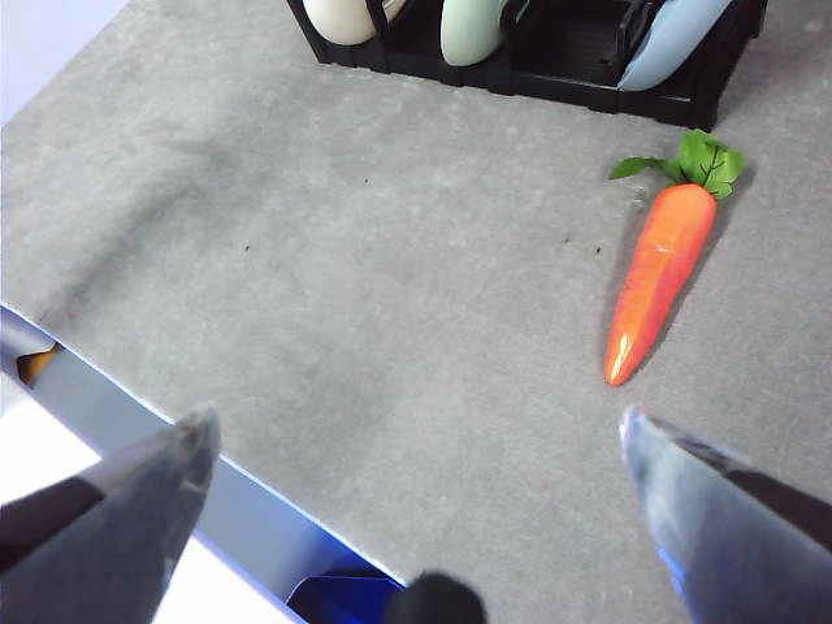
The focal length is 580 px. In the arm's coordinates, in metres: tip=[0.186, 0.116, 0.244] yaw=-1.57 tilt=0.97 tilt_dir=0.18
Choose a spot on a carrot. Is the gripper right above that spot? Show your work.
Carrot: at (706, 168)
Where the gripper would land: (527, 584)
Offset right in the picture: about 0.142 m
Offset up in the picture: about 0.245 m
Picture right, in the arm's axes = (cos(yaw), sin(yaw)) = (cos(-1.57), sin(-1.57)) = (0.001, -1.000)
Picture up, in the arm's axes = (-sin(yaw), cos(yaw)) = (1.000, 0.001)
Move = offset right * picture right + offset up * picture up = 0.142 * (0.001, -1.000) + 0.245 * (1.000, 0.001) = (0.245, -0.142) m
New position = tip + move = (0.186, 0.116) + (0.245, -0.142) = (0.431, -0.026) m
Distance to move = sqrt(0.245^2 + (-0.142)^2) = 0.283 m
Lined up (within 0.02 m)? 0.283 >= 0.02, so no
